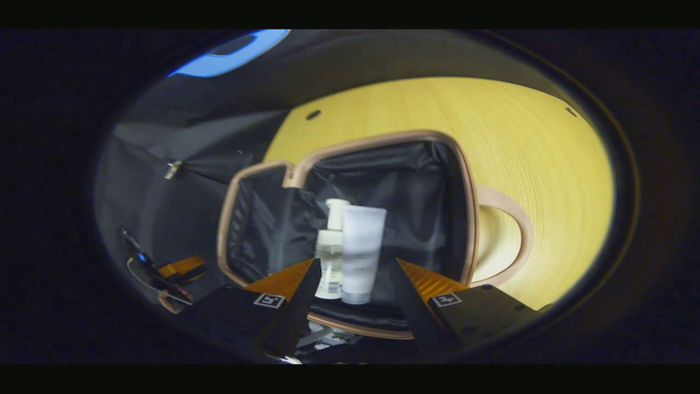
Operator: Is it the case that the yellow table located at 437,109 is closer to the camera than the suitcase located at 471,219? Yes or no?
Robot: no
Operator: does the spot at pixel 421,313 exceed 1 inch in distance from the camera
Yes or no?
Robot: yes
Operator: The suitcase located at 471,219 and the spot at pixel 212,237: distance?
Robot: 970 millimeters
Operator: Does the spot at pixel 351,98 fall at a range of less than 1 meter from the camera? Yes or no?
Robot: yes
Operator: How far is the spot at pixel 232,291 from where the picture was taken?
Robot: 66 millimeters
